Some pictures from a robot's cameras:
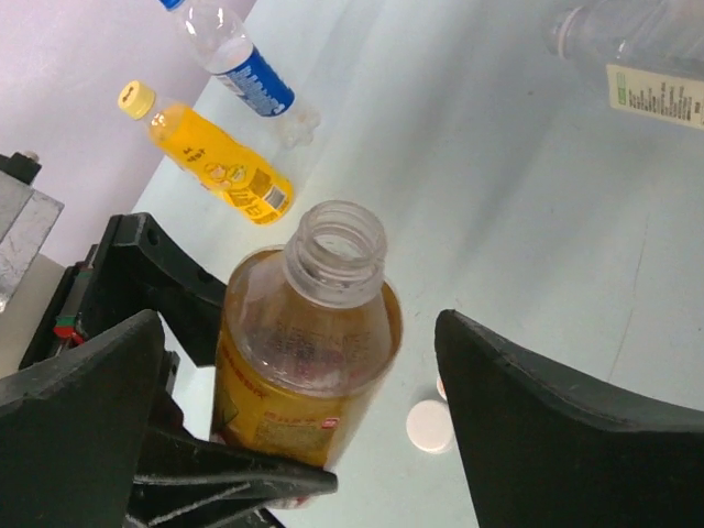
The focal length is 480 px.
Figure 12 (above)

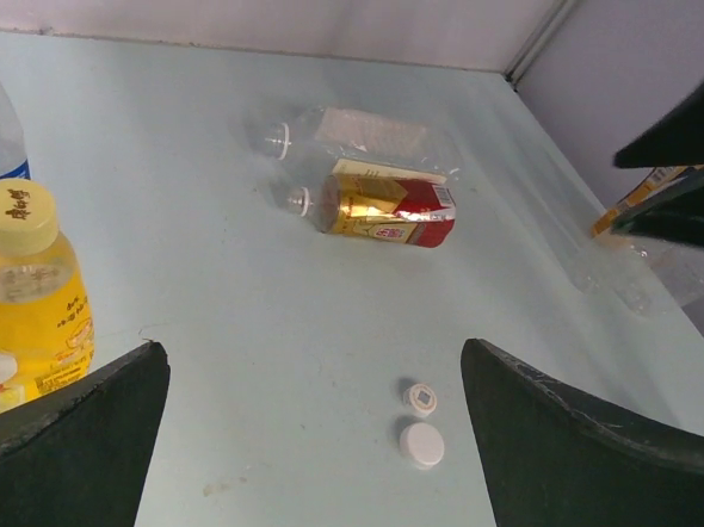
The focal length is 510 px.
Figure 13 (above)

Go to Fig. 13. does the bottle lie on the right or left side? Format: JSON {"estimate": "left"}
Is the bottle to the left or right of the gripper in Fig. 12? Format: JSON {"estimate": "left"}
